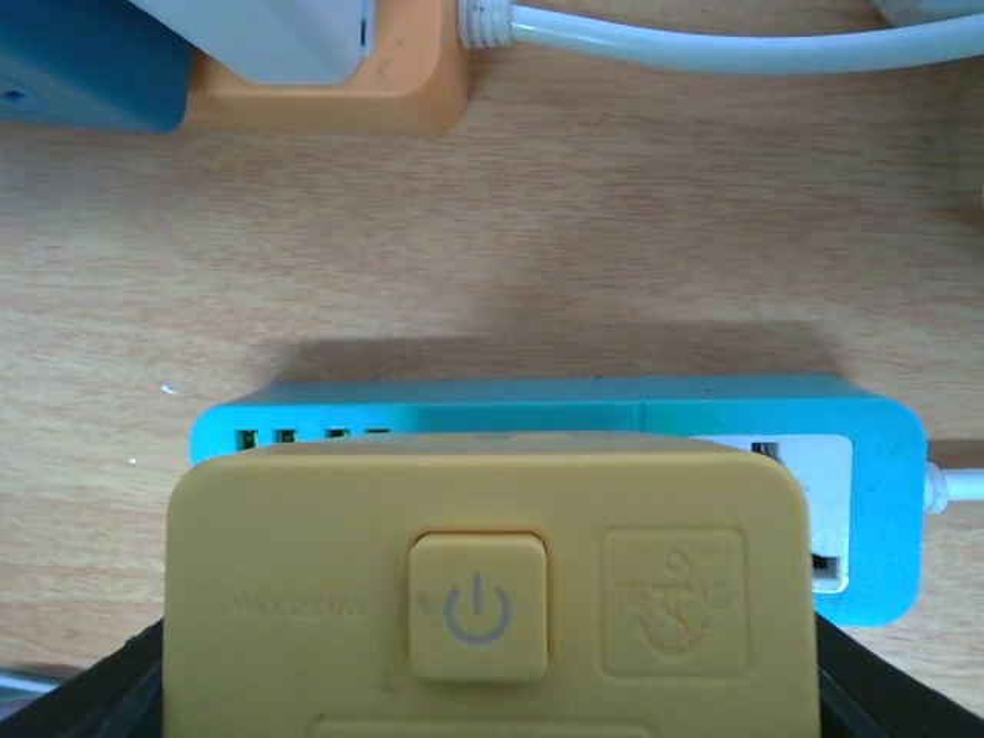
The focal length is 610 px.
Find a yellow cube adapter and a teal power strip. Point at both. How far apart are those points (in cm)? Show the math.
Yellow cube adapter: at (565, 585), depth ≈ 5.3 cm
Teal power strip: at (818, 406), depth ≈ 12.1 cm
Difference across the image ≈ 6.1 cm
Depth difference = 12.1 - 5.3 = 6.8 cm
Total distance = sqrt(difference across the image^2 + depth difference^2) = sqrt(6.1^2 + 6.8^2) = 9.1 cm
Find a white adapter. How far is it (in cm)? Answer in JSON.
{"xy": [274, 42], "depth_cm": 10.3}
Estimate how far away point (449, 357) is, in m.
0.16
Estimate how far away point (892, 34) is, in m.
0.12
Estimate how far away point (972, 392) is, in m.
0.14
